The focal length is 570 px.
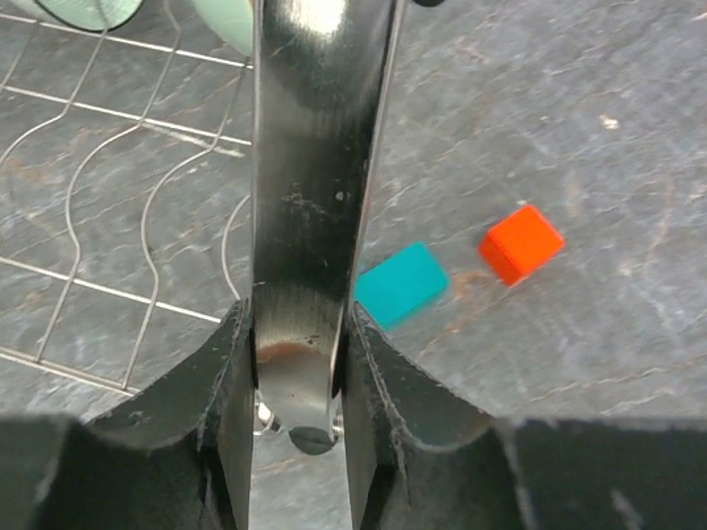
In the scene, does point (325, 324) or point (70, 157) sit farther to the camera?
point (70, 157)

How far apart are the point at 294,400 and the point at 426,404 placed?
2.18 inches

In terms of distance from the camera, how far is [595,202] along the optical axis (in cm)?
30.3

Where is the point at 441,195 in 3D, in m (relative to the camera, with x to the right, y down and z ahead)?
(0.045, -0.036, 0.301)

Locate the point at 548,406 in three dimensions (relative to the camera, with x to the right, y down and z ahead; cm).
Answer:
(8.8, 6.4, 26.9)

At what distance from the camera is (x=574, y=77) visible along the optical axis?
0.328 m

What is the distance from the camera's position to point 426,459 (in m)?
0.048

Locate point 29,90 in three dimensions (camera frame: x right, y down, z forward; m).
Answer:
(-0.190, -0.102, 0.315)

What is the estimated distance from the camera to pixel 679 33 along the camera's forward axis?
1.116 ft

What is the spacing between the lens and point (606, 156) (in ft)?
1.024

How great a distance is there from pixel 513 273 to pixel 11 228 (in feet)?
0.846

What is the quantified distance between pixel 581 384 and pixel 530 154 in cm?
12.1

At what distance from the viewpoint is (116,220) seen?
291 millimetres

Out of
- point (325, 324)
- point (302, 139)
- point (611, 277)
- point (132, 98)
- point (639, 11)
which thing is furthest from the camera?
point (639, 11)

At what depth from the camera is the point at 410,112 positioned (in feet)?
1.040

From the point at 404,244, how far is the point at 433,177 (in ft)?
0.136

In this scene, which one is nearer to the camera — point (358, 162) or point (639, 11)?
point (358, 162)

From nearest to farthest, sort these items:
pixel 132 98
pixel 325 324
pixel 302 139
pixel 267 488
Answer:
pixel 302 139
pixel 325 324
pixel 267 488
pixel 132 98

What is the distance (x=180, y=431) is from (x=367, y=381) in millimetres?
35

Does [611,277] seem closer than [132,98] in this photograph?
Yes

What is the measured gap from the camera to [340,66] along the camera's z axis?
79mm

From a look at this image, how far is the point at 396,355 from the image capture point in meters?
0.106

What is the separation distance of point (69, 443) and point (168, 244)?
0.264 metres
